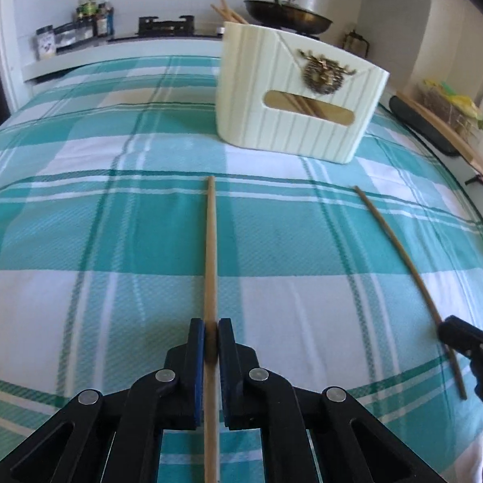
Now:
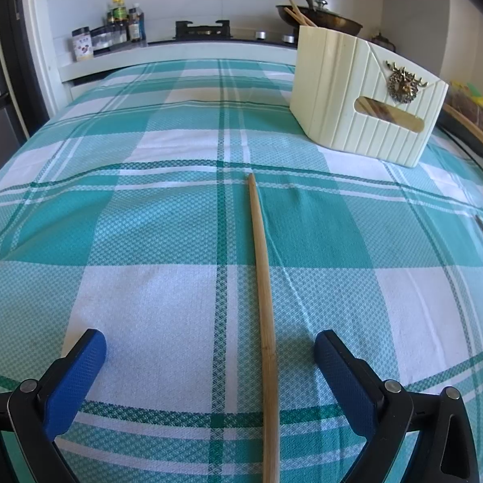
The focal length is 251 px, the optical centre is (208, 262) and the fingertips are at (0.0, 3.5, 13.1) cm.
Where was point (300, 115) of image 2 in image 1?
[217, 113]
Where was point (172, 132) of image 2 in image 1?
[88, 141]
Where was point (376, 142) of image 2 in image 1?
[294, 138]
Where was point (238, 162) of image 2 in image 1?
[130, 169]
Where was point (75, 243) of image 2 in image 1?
out of view
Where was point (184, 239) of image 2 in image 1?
[61, 247]
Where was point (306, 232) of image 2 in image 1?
[169, 239]
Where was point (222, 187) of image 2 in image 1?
[105, 196]
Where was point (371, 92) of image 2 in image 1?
[282, 84]
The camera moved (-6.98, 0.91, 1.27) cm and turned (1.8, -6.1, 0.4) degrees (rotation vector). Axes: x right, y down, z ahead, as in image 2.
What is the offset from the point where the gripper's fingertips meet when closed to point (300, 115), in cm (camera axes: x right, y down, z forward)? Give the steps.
Same point in image 1: (217, 113)
Lens distortion: too large to triangulate
Estimated depth ~ 23.9 cm
Right of the camera ~ 10.7 cm
Down from the camera ~ -17.1 cm
Offset = (right, down, depth) - fingertips = (10.7, -17.1, 23.9) - (0.0, 3.5, 13.1) = (10.7, -20.6, 10.8) cm
Would closing now pinch that exact spot? no
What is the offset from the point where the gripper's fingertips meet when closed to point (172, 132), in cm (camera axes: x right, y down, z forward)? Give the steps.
Same point in image 1: (88, 141)
Lens distortion: too large to triangulate
Estimated depth ~ 22.7 cm
Right of the camera ~ -3.6 cm
Down from the camera ~ -13.1 cm
Offset = (right, down, depth) - fingertips = (-3.6, -13.1, 22.7) - (0.0, 3.5, 13.1) = (-3.6, -16.6, 9.6) cm
Would closing now pinch that exact spot? no
